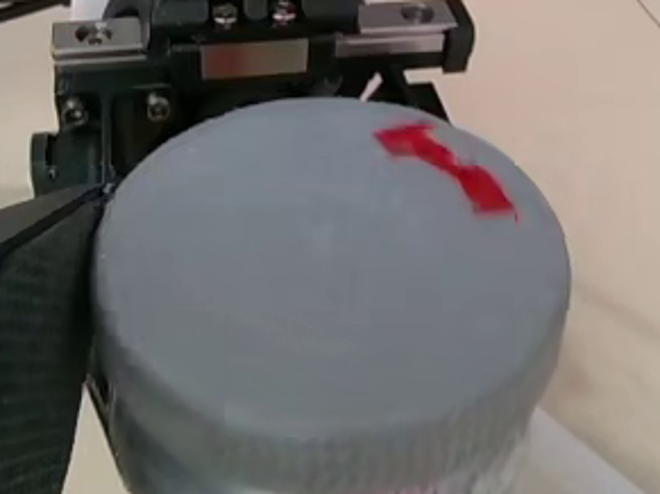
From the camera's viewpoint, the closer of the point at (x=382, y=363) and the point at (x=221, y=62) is the point at (x=382, y=363).
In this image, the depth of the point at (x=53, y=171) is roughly 15 centimetres.
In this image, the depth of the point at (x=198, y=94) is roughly 15 centimetres.
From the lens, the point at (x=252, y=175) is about 10 centimetres away.
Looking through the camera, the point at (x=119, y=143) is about 15 centimetres away.
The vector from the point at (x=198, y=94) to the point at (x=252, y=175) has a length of 6 centimetres.
